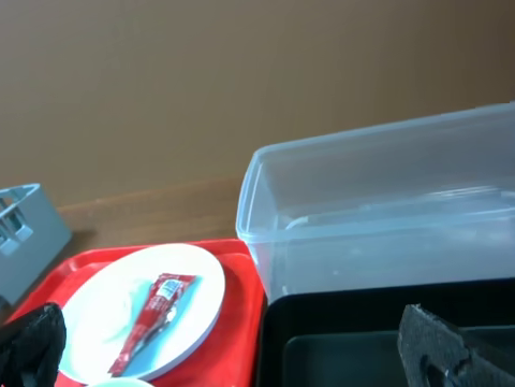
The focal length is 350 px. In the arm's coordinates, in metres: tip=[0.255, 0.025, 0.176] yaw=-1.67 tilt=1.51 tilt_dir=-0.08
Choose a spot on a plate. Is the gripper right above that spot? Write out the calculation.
Plate: at (102, 307)
Where the gripper would land: below the picture
Error right in the picture ≈ -0.199 m
Error up in the picture ≈ 0.216 m
Picture right, in the arm's axes = (cos(yaw), sin(yaw)) = (cos(-1.67), sin(-1.67)) = (-0.099, -0.995)
Picture up, in the arm's axes = (-sin(yaw), cos(yaw)) = (0.995, -0.099)
Move = error right · picture right + error up · picture up = -0.199 · (-0.099, -0.995) + 0.216 · (0.995, -0.099) = (0.235, 0.177) m
Goal = tip + move = (0.255, 0.025) + (0.235, 0.177) = (0.490, 0.202) m
Length of the move = √(0.235² + 0.177²) = 0.294 m
Lined up (within 0.02 m)? 0.294 ≥ 0.02, so no
